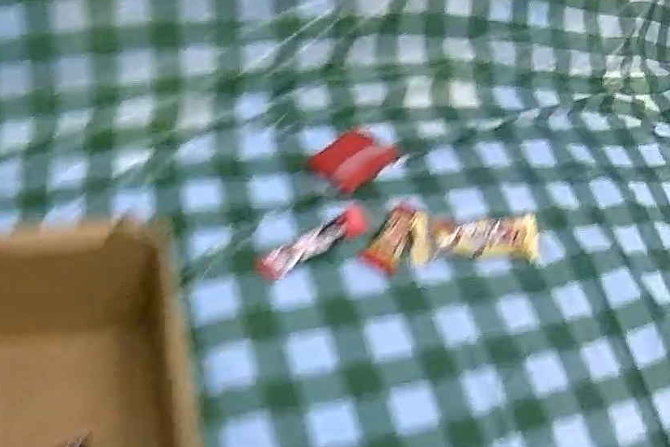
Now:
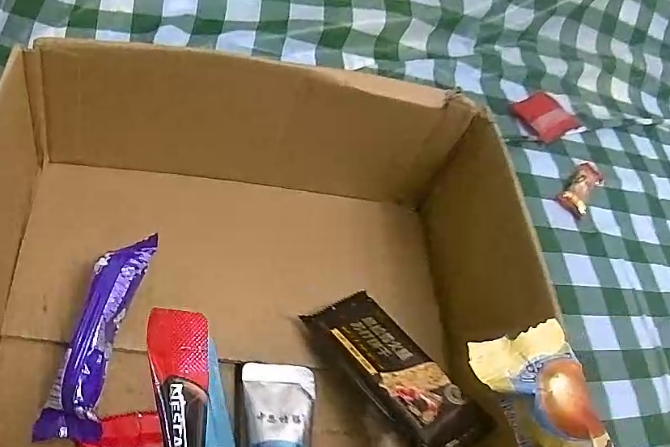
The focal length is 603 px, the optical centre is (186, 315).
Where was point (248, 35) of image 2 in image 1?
[16, 163]
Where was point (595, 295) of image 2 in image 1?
[410, 368]
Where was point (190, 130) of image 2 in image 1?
out of view
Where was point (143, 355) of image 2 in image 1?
out of view
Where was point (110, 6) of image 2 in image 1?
out of view
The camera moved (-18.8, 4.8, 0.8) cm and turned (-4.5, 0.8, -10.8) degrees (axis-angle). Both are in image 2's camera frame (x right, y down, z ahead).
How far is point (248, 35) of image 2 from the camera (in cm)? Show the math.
Same point in image 1: (16, 163)
Lens distortion: too large to triangulate
Estimated depth ≈ 50.3 cm
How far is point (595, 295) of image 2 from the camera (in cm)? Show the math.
Same point in image 1: (410, 368)
Lens distortion: too large to triangulate
Estimated depth ≈ 41.3 cm
